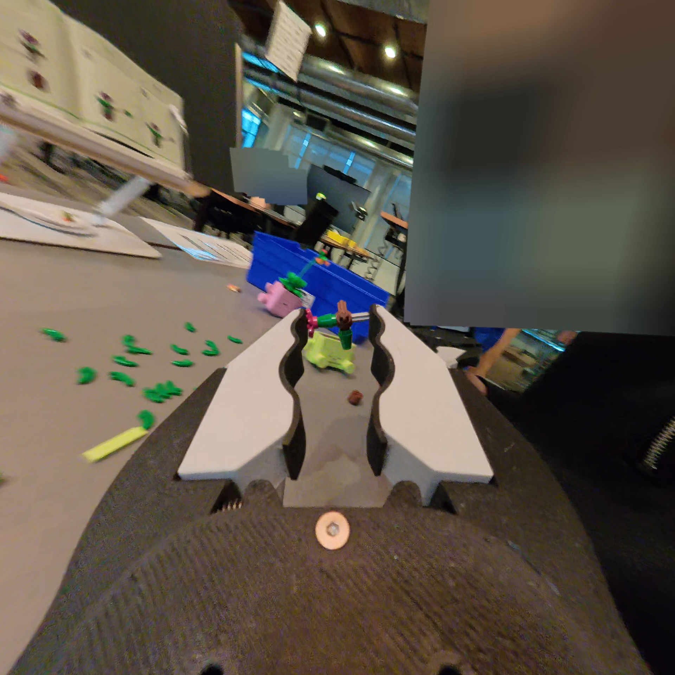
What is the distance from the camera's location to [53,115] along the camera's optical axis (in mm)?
287

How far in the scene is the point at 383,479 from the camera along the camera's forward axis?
0.27 meters

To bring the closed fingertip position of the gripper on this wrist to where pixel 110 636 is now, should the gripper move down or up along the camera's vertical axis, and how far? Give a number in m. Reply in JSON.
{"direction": "down", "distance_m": 0.056}

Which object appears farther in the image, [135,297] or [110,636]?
[135,297]

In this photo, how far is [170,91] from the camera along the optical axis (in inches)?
15.88

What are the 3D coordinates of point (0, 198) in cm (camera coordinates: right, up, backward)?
(-45.4, 18.8, -38.2)

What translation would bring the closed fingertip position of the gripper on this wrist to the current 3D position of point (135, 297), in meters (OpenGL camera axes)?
(-0.244, 0.034, -0.189)

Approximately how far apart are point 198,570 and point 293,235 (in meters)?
2.42

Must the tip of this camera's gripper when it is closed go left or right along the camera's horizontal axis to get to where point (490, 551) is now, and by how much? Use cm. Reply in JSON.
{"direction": "right", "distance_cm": 2.6}

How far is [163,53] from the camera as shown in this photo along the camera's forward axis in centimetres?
38.7

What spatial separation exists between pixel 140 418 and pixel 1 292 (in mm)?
186

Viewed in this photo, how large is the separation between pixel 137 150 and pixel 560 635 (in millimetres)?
526

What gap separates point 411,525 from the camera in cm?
5.1

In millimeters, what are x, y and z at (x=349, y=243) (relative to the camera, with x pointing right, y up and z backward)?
(220, 1660, -4999)

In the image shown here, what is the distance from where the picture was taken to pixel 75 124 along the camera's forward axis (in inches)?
11.98

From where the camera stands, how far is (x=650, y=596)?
16.1 cm

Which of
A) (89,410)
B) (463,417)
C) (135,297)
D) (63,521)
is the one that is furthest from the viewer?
(135,297)

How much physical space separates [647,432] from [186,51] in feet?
2.27

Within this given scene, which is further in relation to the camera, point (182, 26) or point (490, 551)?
point (182, 26)

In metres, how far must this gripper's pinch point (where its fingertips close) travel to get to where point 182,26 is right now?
0.55

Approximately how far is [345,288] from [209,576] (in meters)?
0.51

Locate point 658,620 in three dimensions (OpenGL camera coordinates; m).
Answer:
(0.176, -0.155, -0.155)

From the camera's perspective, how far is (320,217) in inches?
92.24

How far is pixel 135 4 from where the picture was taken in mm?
349

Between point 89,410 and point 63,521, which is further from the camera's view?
point 89,410

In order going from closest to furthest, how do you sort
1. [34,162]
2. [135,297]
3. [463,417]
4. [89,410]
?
1. [463,417]
2. [89,410]
3. [135,297]
4. [34,162]

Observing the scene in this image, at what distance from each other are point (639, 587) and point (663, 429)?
9.8 cm
